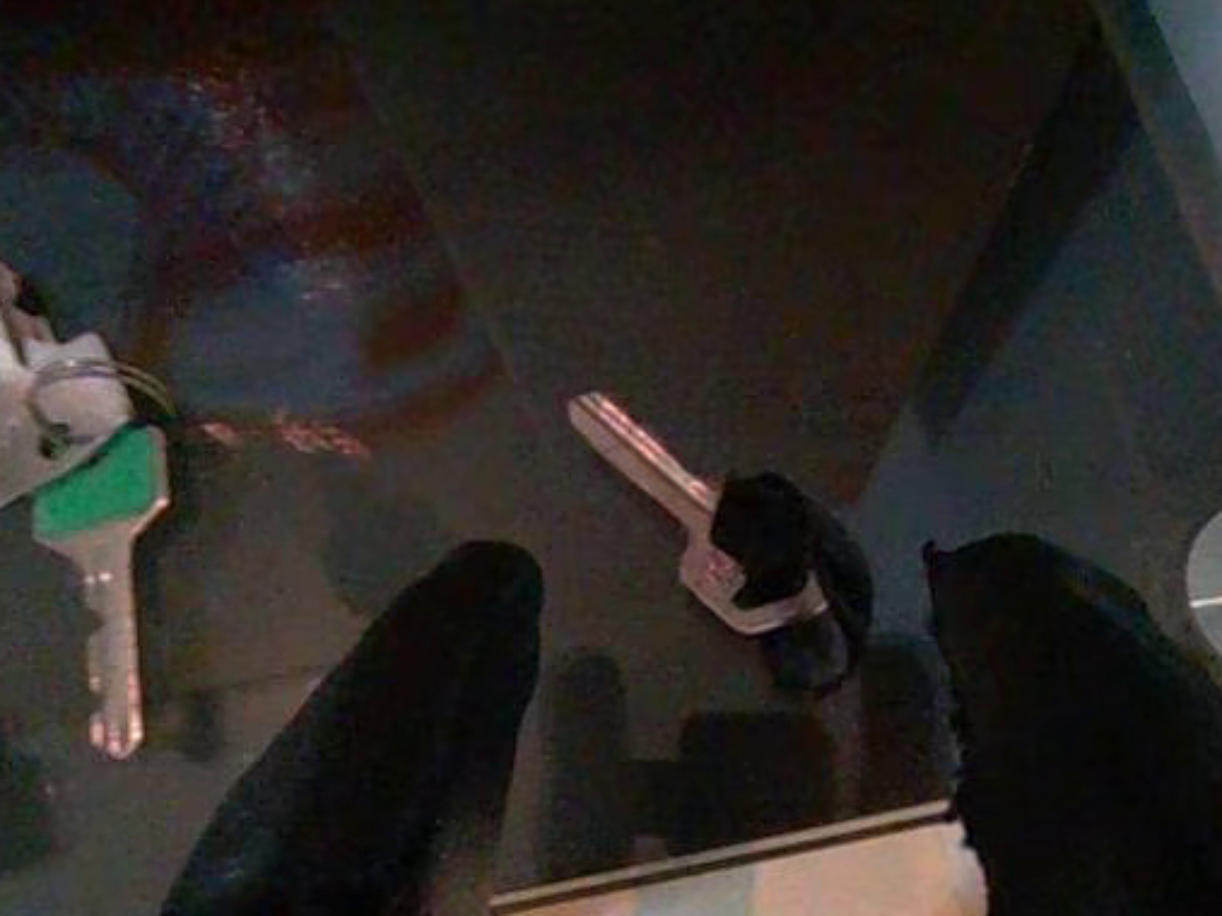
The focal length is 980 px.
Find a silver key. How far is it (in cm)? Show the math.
Pixel: (606, 425)
Edge pixels: (569, 415), (792, 622)
Span in the image = sqrt((792 - 569)**2 + (622 - 415)**2) = 304 px
Real span ~ 4.9 cm
Distance = focal length * real span / span in the image = 980 * 4.9 / 304 = 15.8 cm
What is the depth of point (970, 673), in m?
0.10
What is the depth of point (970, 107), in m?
0.17
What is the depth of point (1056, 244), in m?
0.17
